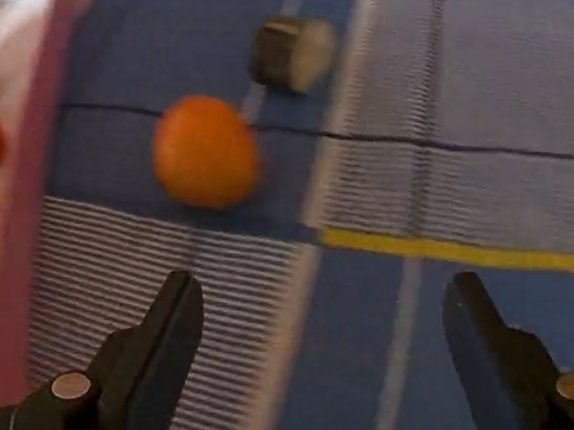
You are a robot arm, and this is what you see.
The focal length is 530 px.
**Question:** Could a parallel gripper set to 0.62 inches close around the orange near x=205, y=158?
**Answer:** No.

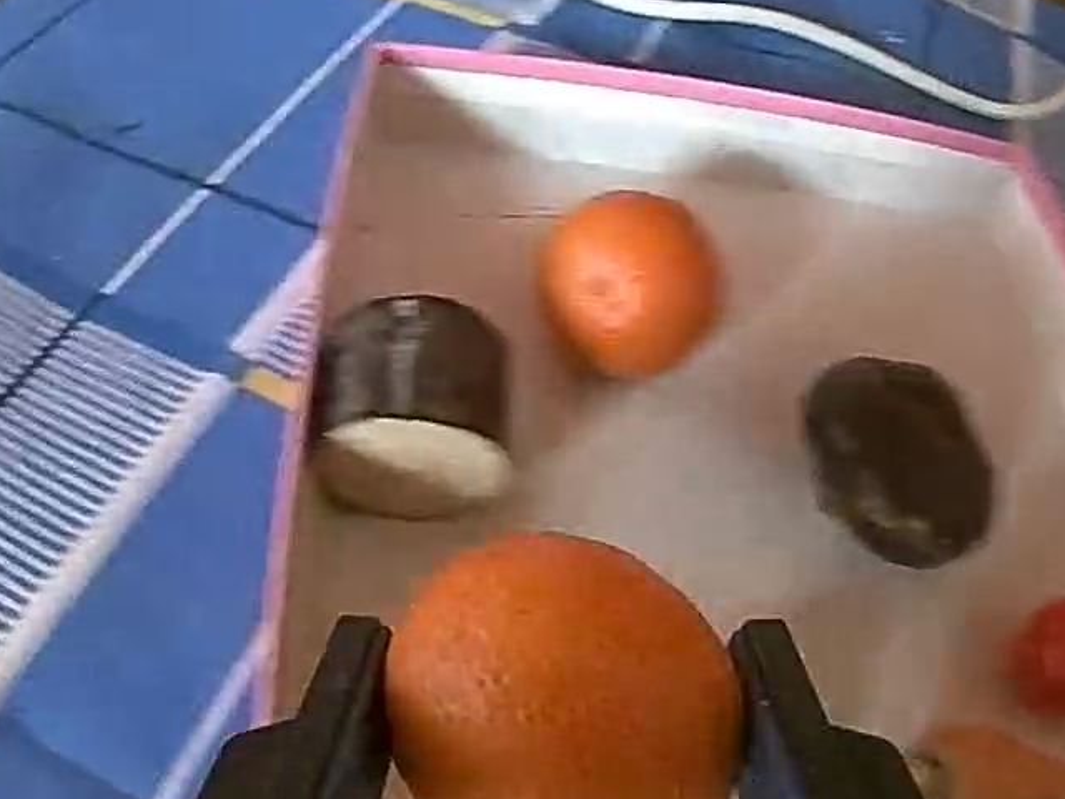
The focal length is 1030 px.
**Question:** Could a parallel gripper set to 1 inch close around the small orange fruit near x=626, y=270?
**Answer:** No.

